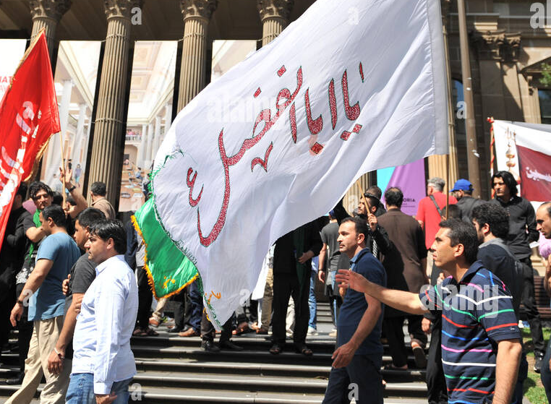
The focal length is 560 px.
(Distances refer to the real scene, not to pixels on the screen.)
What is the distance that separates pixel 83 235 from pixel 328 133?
3.25 m

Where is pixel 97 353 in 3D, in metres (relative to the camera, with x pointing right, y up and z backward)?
(-1.25, -1.05, -3.96)

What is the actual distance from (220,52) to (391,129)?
676 inches

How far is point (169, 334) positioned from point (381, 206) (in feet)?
13.6

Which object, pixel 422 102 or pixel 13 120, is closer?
pixel 422 102

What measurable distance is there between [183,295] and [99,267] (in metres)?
5.55

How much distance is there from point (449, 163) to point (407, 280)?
1374 cm

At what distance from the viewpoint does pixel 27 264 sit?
731 centimetres

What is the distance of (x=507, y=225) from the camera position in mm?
4947

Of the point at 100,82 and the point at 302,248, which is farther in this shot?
the point at 100,82

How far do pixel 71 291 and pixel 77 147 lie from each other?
1637 centimetres

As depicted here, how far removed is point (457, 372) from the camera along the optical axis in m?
3.57

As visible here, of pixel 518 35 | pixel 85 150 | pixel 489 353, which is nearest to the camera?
pixel 489 353

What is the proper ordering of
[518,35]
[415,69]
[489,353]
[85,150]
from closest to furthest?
[489,353] → [415,69] → [85,150] → [518,35]

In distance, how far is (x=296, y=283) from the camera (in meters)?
8.06

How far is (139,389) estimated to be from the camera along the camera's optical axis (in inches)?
280

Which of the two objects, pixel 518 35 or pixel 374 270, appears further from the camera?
pixel 518 35

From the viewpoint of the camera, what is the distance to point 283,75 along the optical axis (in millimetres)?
4290

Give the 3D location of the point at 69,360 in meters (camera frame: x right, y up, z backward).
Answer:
(-1.90, -1.46, -5.24)

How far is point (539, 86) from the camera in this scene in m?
24.8

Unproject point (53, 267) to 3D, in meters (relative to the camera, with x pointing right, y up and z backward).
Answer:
(-2.36, -0.68, -5.90)

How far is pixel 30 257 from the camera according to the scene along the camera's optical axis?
7.28 meters

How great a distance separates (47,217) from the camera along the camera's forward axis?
19.7 ft
